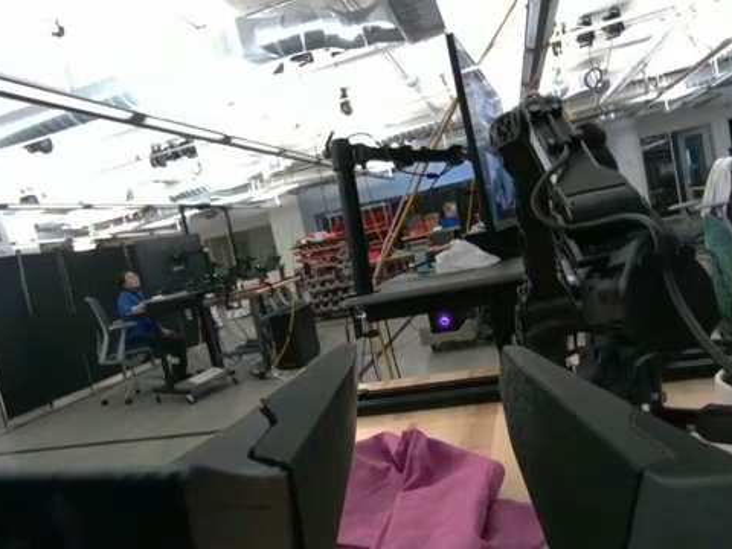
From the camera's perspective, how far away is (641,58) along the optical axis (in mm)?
4238

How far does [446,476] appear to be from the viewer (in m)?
0.509

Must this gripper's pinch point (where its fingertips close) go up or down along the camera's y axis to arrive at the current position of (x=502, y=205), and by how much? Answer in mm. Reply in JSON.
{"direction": "up", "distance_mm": 197}

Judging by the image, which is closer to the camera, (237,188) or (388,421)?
(388,421)

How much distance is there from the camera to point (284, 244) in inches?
194.09

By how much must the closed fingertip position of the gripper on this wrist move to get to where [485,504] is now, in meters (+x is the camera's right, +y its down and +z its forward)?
(0.092, 0.185, 0.324)

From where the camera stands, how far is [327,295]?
14.832ft

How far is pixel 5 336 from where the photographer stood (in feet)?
13.223

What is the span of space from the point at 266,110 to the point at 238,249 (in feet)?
4.476

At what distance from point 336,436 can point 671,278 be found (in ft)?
1.062

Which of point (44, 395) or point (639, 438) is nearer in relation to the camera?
point (639, 438)

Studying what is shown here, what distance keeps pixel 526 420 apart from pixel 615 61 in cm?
510.3

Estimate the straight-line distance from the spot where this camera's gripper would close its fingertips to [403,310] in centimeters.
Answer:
105.8

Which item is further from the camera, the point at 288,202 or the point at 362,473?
the point at 288,202

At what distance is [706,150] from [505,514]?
502.4 centimetres

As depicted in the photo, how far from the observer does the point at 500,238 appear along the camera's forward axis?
4.175ft

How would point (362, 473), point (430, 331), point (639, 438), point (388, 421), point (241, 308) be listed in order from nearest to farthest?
1. point (639, 438)
2. point (362, 473)
3. point (388, 421)
4. point (430, 331)
5. point (241, 308)

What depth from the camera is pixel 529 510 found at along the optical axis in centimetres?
43.1

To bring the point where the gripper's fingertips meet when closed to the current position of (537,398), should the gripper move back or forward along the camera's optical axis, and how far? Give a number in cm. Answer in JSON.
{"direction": "back", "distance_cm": 2.5}

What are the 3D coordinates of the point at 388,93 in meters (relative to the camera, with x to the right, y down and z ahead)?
(0.210, -1.690, 4.626)

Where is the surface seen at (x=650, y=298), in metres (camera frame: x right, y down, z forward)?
(0.199, 0.017, 0.336)

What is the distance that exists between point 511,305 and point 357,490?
628mm

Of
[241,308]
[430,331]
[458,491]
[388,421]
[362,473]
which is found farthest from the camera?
[241,308]

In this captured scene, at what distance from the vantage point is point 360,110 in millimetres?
4711

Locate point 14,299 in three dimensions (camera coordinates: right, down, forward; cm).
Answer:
(-286.4, 20.6, 410.5)

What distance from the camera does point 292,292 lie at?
178.74 inches

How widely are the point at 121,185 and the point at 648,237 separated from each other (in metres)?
5.351
